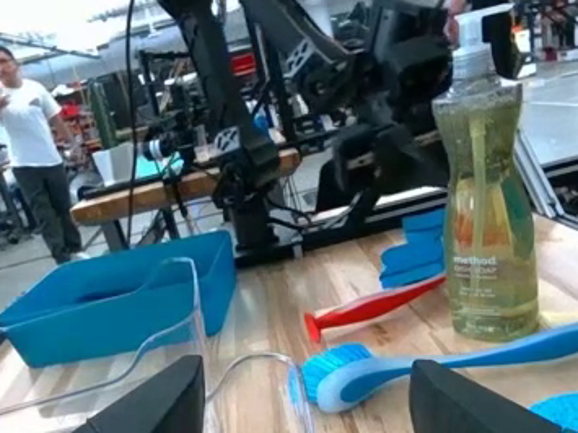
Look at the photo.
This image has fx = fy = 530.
- gripper tip distance to the soap bottle at 489,199: 33.8 cm
- the teal brush at 477,355 offset from the gripper tips along pointing direction: 26.1 cm
- the teal brush at 477,355 sideways correction: Right by 14.6 cm
